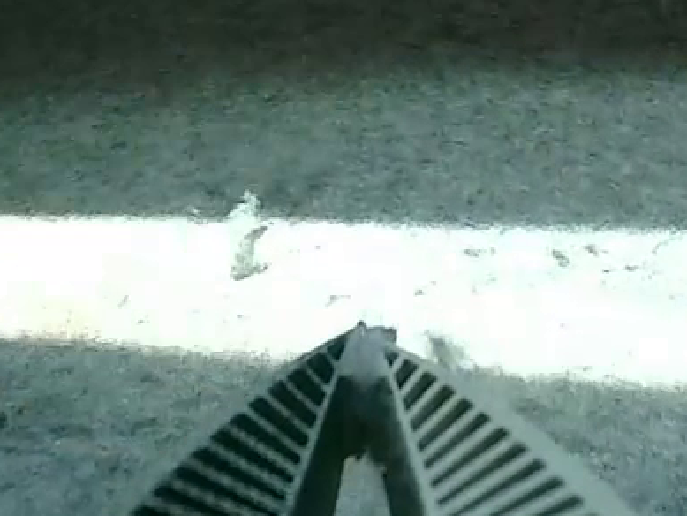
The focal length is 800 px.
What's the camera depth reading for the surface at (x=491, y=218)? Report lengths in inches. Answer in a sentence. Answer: It's roughly 12.4 inches from the lens.
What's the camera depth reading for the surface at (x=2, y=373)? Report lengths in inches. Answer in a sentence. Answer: It's roughly 11.1 inches from the lens.
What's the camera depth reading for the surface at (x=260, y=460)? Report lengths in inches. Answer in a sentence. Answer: It's roughly 4.1 inches from the lens.
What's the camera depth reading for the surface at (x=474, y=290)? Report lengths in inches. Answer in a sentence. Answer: It's roughly 11.4 inches from the lens.
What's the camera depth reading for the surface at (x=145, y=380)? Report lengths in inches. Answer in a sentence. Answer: It's roughly 10.8 inches from the lens.
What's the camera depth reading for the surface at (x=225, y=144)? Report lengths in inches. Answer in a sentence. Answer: It's roughly 14.0 inches from the lens.
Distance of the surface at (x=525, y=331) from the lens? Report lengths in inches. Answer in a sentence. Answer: Its depth is about 10.9 inches.
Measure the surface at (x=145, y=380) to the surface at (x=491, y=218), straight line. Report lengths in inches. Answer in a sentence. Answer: I'd say 5.6 inches.
